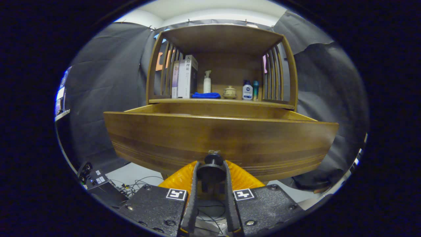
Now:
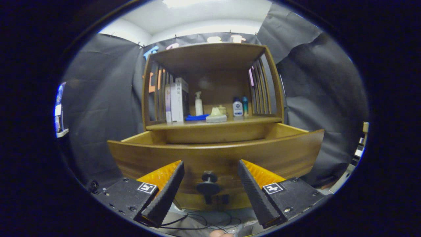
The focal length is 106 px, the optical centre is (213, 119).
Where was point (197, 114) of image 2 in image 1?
[205, 92]
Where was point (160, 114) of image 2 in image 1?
[166, 90]
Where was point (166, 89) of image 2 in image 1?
[175, 65]
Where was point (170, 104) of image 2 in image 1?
[177, 79]
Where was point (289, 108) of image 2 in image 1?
[299, 102]
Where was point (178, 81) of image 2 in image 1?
[188, 58]
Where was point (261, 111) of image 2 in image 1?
[273, 97]
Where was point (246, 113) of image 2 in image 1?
[256, 97]
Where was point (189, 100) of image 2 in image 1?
[198, 79]
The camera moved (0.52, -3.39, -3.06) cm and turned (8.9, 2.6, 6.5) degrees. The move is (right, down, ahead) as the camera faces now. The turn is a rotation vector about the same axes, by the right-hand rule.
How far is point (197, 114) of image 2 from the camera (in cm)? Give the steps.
In image 1: (205, 92)
Lens distortion: too large to triangulate
Depth by eye ≈ 66.1 cm
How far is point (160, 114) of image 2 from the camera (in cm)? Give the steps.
In image 1: (166, 90)
Lens distortion: too large to triangulate
Depth by eye ≈ 51.8 cm
